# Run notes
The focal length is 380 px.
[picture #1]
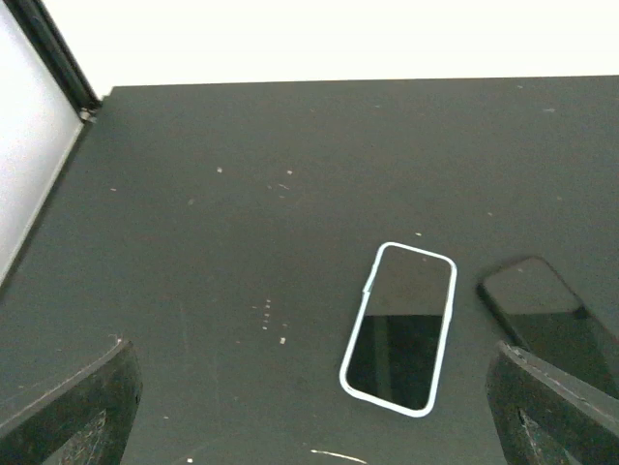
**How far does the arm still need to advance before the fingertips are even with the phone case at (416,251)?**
10.3 inches

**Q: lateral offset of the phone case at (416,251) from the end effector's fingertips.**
3.9 inches to the right

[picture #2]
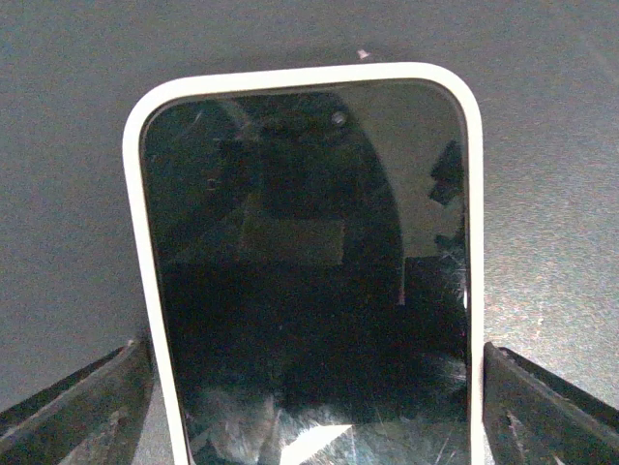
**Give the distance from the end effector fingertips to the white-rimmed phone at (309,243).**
1.3 inches

